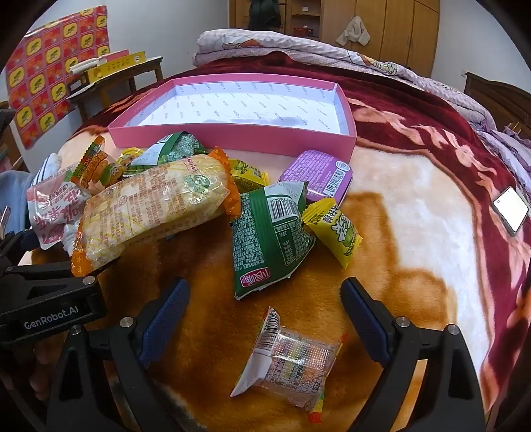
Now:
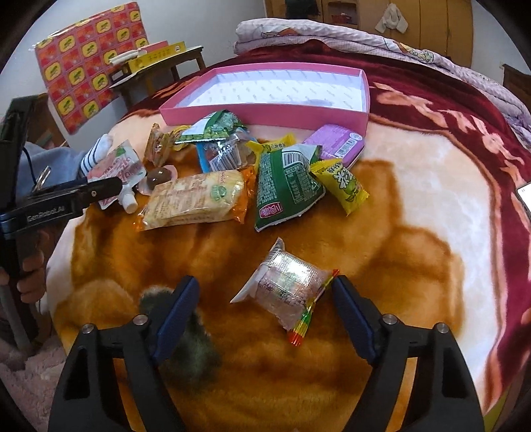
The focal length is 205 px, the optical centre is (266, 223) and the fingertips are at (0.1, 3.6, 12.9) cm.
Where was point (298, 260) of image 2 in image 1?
[298, 337]
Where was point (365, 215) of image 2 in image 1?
[361, 265]
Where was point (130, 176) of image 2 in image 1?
[78, 214]
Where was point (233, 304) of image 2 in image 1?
[231, 397]
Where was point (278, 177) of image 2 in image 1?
[265, 235]
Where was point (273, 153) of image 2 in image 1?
[252, 196]
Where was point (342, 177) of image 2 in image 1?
[341, 227]
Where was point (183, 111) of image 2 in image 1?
[134, 131]
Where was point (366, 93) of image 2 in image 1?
[346, 112]
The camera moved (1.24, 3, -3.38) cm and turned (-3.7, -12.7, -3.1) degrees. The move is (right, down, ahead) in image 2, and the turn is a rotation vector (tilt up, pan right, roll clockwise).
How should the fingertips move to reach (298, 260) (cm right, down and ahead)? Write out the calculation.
Same point in image 1: (298, 337)
Lens distortion: too large to triangulate
Estimated depth ≈ 11.3 cm
Right of the camera = (x - centre x) × depth / focal length = (298 - 266) × 11.3 / 205 = 1.8 cm
Down from the camera = (y - centre y) × depth / focal length = (260 - 223) × 11.3 / 205 = 2.0 cm
From the fingertips = (right, down, depth) - fingertips = (1.8, 2.0, 11.3) - (0.1, 3.6, 12.9) = (1.7, -1.6, -1.6) cm
If I closed now, would that point be between the fingertips? no
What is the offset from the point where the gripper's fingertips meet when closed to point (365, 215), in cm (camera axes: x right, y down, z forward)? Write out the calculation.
Same point in image 1: (361, 265)
Lens distortion: small
Without the rotation = (361, 265) rotated by (3.7, 12.7, 3.1) degrees = (419, 263)
Disparity in x = 419 - 365 = 54 px
Pixels from centre = 419 - 266 = 153 px
Depth = (focal length × move right - pixels from centre × move ahead) / disparity = (205 × 1.24 - 153 × (-3.38)) / 54 = (254.2 - (-517.14)) / 54 = 771.34 / 54 = 14.3 cm
Right of the camera ≈ 7.6 cm
Down from the camera ≈ -0.6 cm
From the fingertips = (right, down, depth) - fingertips = (7.6, -0.6, 14.3) - (0.1, 3.6, 12.9) = (7.5, -4.2, 1.4) cm
If I closed now, would that point be between the fingertips? no
